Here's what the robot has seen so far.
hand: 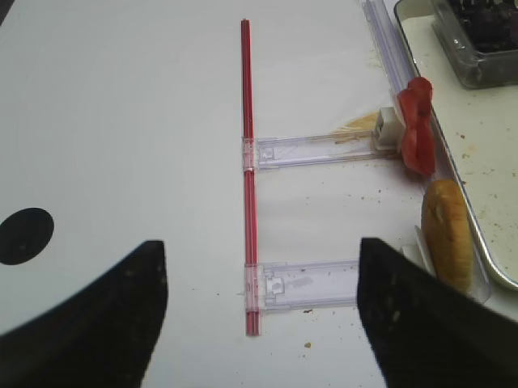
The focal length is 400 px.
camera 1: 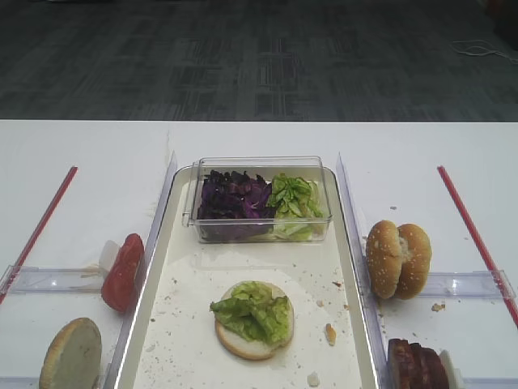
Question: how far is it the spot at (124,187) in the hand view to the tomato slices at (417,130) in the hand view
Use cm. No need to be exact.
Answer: 29

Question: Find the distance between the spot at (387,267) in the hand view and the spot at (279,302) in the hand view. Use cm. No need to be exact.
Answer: 24

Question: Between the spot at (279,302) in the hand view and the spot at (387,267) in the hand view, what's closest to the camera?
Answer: spot at (387,267) in the hand view

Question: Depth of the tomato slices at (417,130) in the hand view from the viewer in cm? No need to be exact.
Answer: 34

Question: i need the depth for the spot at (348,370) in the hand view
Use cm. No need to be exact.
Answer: 29

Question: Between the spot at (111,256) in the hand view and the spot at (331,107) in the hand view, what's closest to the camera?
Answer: spot at (111,256) in the hand view

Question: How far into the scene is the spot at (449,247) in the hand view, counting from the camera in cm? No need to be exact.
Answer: 25

